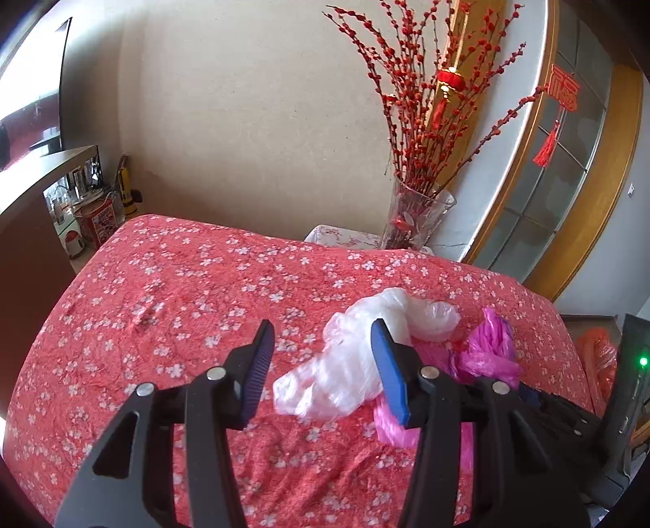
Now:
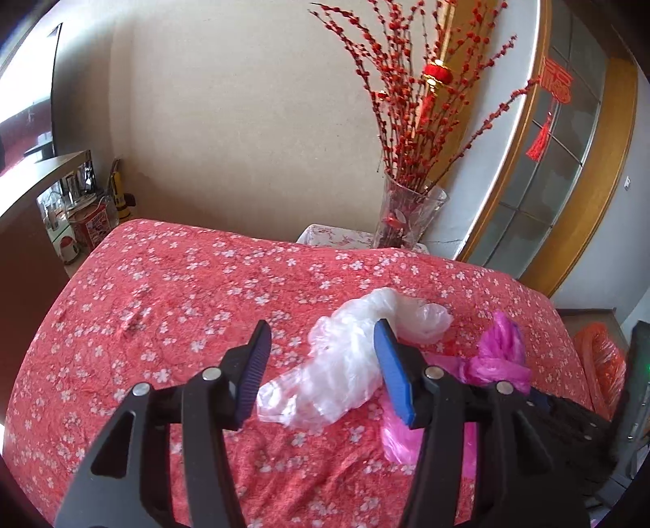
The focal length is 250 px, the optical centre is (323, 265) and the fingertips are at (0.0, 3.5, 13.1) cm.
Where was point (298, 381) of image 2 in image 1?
[314, 373]
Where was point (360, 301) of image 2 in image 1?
[372, 299]
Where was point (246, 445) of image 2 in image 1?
[261, 440]
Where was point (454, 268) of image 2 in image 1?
[462, 270]
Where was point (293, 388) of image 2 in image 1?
[310, 379]
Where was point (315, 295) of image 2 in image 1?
[328, 293]
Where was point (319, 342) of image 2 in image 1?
[334, 336]
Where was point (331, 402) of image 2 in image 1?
[347, 393]
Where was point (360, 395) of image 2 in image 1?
[375, 386]
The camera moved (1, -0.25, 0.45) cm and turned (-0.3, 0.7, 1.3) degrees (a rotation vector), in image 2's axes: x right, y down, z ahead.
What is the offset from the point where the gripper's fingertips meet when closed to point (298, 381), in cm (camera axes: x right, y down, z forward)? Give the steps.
In image 1: (314, 373)
Lens distortion: too large to triangulate
Depth by eye ~ 14.0 cm
Right of the camera ~ -1.5 cm
Down from the camera ~ 7.1 cm
From the fingertips = (right, down, depth) - fingertips = (-1.5, 7.1, 14.0) - (0.0, 3.5, 13.1) = (-1.5, 3.6, 0.9) cm
Between the fingers? no
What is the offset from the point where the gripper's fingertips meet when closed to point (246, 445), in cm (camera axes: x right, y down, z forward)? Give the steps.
In image 1: (261, 440)
Lens distortion: too large to triangulate
Depth by eye ~ 12.2 cm
Right of the camera ~ -4.8 cm
Down from the camera ~ 11.3 cm
From the fingertips = (right, down, depth) - fingertips = (-4.8, 11.3, 12.2) - (0.0, 3.5, 13.1) = (-4.8, 7.8, -0.9) cm
Between the fingers? no
